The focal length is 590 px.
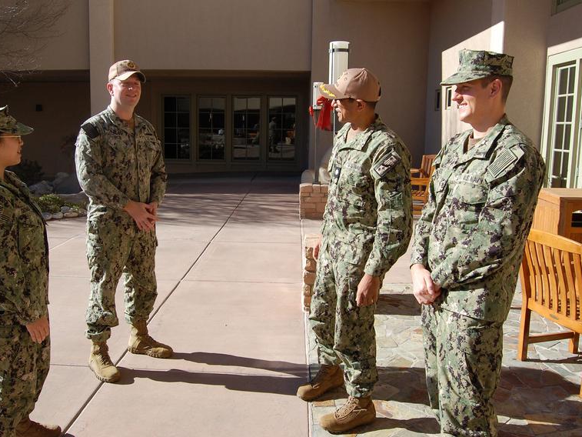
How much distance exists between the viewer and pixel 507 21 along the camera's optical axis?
24.7 feet

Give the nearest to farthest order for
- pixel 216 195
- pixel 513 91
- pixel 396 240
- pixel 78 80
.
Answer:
pixel 396 240 → pixel 513 91 → pixel 216 195 → pixel 78 80

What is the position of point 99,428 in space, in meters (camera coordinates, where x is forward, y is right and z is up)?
(3.10, -1.02, -1.11)

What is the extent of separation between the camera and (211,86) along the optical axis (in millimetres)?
16099

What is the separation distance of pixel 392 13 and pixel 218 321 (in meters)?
9.25

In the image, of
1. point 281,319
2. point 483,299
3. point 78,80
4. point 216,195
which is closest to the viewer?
point 483,299

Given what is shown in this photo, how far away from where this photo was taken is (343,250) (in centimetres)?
302

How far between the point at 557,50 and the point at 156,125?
1111 centimetres

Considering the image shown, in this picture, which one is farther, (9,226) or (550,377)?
(550,377)

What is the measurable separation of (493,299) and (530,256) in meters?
1.80

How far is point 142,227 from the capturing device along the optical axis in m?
3.63

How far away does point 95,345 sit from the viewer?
371 centimetres

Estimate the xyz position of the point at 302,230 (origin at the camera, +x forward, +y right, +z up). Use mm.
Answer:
(8348, 161, -169)

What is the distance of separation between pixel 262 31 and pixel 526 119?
6472 millimetres

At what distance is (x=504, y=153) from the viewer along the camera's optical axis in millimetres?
2200

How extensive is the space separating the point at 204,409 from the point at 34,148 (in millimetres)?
14191

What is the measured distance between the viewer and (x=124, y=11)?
12.4 m

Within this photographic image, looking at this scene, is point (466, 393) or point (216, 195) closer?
point (466, 393)

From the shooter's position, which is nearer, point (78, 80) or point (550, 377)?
point (550, 377)

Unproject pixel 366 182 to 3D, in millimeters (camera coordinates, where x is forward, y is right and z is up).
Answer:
(2935, 372, 177)

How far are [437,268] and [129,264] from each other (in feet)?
7.14

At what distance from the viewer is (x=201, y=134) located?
16.4 m

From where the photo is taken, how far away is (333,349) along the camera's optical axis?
3306 mm
